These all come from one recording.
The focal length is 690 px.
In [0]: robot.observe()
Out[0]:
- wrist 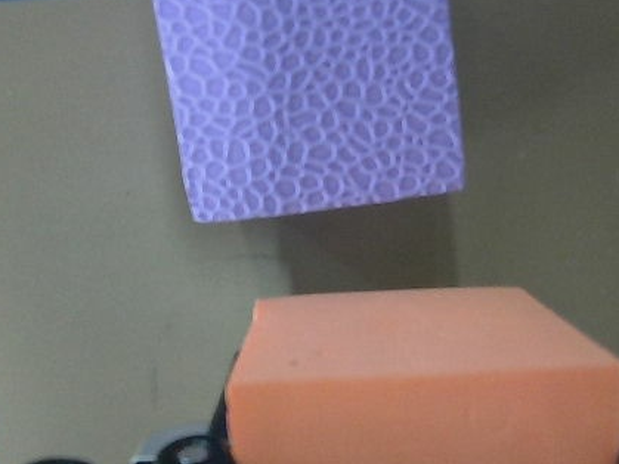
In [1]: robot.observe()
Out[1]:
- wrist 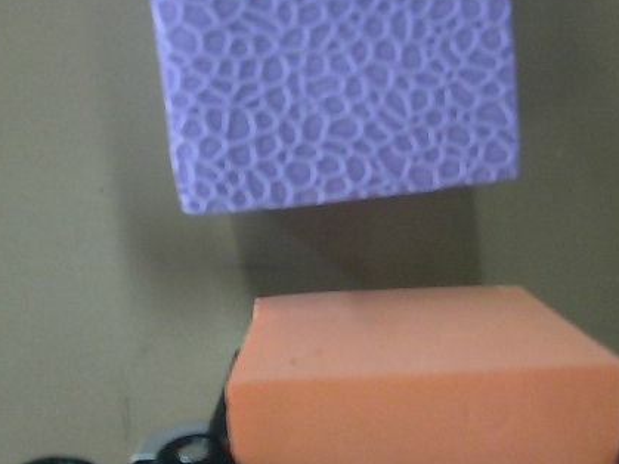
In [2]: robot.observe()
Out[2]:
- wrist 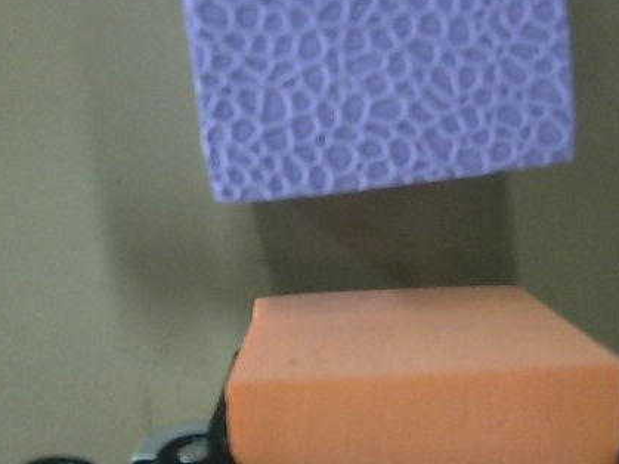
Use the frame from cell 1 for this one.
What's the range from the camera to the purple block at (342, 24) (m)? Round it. 0.11m
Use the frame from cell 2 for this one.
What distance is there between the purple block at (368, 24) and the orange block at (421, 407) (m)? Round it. 0.06m
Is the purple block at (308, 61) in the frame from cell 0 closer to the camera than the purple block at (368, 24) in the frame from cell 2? nope
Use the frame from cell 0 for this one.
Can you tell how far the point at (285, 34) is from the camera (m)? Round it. 0.14m
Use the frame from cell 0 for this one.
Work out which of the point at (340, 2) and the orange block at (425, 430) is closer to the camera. the orange block at (425, 430)
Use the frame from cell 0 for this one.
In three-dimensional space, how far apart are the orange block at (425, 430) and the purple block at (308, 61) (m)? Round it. 0.07m
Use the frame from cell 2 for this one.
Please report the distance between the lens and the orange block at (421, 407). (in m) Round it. 0.11m
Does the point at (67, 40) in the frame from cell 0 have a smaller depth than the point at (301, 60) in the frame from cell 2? nope
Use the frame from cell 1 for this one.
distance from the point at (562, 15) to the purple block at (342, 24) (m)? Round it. 0.09m
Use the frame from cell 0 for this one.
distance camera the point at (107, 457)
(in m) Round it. 0.23m
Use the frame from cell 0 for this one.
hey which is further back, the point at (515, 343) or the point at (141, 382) the point at (141, 382)
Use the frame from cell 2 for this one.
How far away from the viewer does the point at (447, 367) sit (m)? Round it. 0.11m
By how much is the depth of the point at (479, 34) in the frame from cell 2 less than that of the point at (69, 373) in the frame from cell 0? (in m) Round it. 0.12m
